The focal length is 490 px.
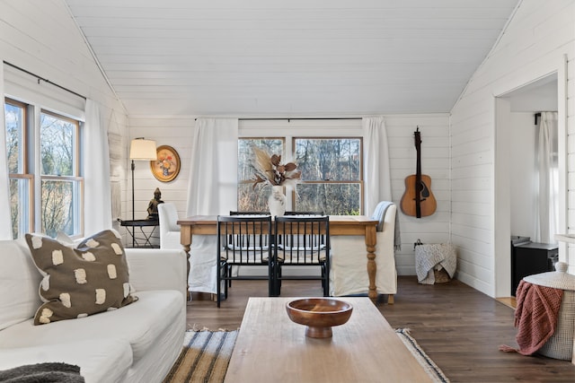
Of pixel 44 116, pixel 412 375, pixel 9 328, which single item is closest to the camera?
pixel 412 375

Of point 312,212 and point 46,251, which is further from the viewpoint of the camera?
point 312,212

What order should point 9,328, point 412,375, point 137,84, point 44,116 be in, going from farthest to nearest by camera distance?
point 137,84 > point 44,116 > point 9,328 > point 412,375

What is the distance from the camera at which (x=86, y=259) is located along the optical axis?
2492 mm

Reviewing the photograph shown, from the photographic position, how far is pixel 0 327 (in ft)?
7.07

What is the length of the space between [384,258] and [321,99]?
2.14m

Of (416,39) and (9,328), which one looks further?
(416,39)

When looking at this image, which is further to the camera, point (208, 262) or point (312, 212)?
point (312, 212)

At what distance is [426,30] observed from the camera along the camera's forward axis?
4.73 metres

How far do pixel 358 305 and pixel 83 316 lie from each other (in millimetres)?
1422

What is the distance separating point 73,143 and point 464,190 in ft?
14.0

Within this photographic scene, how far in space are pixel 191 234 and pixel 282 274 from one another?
172cm

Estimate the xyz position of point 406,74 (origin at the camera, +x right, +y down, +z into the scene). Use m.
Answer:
(1.32, -1.29, 5.38)

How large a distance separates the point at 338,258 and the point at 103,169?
2.50 m

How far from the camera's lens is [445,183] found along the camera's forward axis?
6117 millimetres

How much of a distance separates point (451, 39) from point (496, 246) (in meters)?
2.10

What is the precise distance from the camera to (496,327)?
3793mm

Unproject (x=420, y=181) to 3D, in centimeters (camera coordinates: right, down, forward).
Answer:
(163, -12, 600)

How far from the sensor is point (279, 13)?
4.54 metres

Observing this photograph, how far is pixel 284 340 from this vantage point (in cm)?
205

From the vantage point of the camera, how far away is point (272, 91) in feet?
18.6

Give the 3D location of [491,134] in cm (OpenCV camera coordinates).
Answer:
(203, -57, 484)

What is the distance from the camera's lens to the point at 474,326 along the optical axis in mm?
3812
